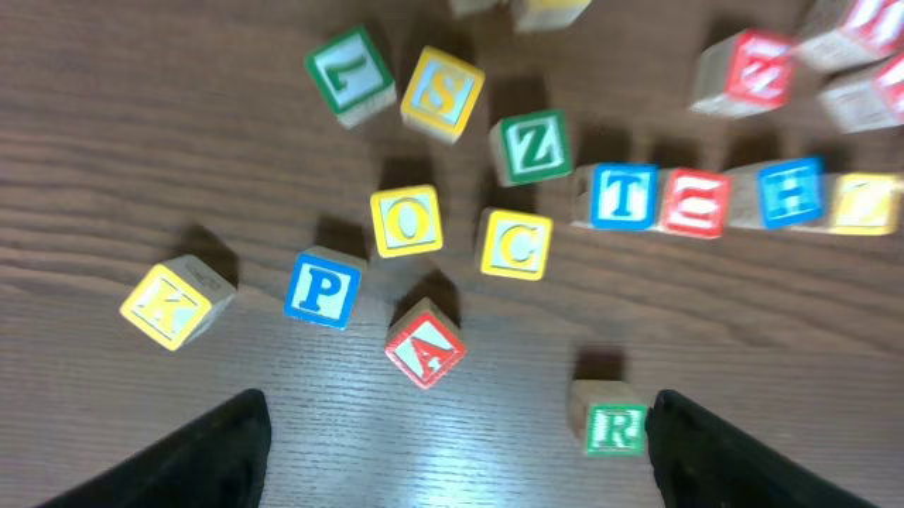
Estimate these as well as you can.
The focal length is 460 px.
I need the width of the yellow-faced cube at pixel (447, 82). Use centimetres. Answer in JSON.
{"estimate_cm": 3.0}
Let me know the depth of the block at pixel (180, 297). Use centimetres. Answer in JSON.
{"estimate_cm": 20.6}
